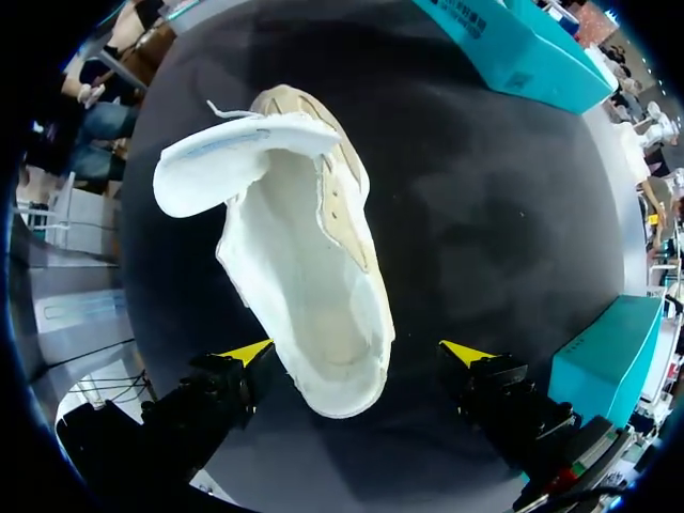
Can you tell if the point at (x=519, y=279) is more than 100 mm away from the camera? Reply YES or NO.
YES
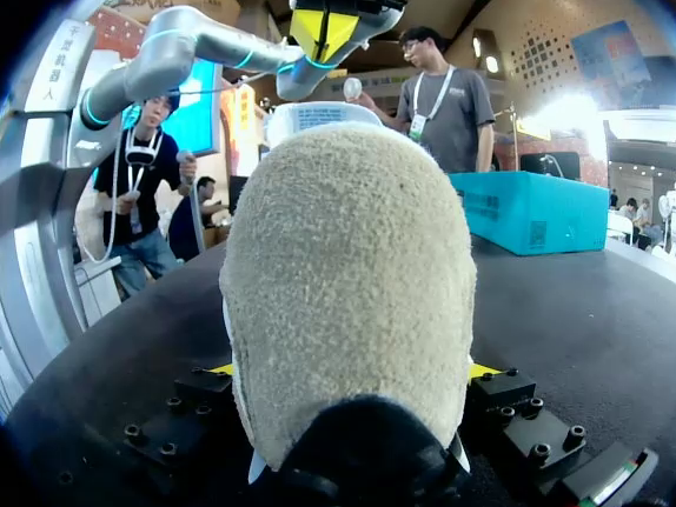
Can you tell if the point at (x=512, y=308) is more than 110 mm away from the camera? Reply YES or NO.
YES
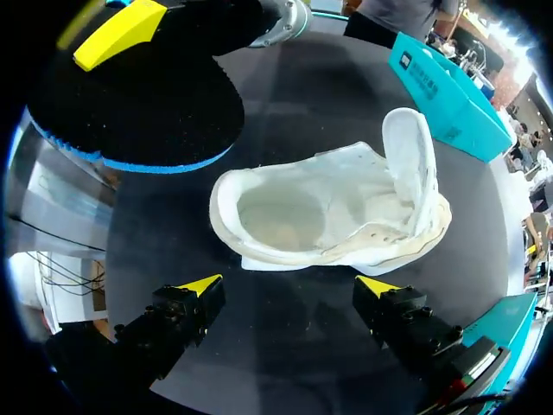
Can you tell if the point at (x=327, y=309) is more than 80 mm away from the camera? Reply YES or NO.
YES
